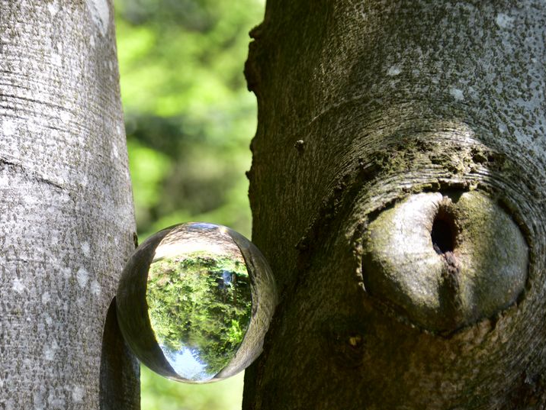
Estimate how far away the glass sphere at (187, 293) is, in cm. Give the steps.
Edges: (115, 300), (278, 300)
Real size ≈ 7.8 cm
Size in the image = 278 - 115 = 163 px
Focal length ≈ 2540 px
Distance = focal length · real size / size in the image = 2540 · 7.8 / 163 = 121.5 cm
